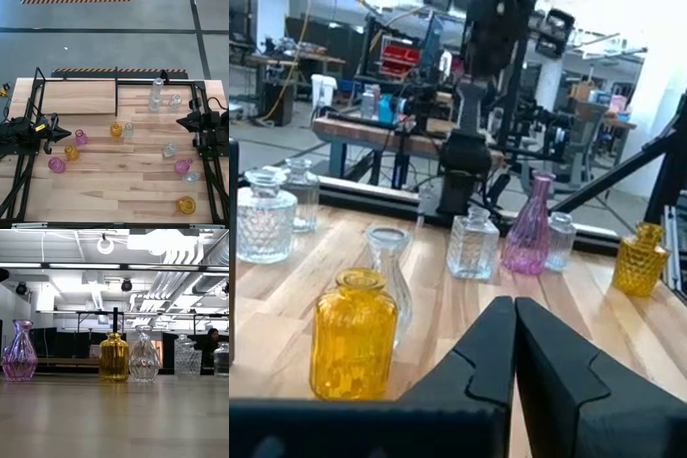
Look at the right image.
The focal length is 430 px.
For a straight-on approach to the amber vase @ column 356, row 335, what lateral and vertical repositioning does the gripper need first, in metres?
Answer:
left 0.097; down 0.109
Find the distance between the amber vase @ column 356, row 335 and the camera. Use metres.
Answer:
0.301
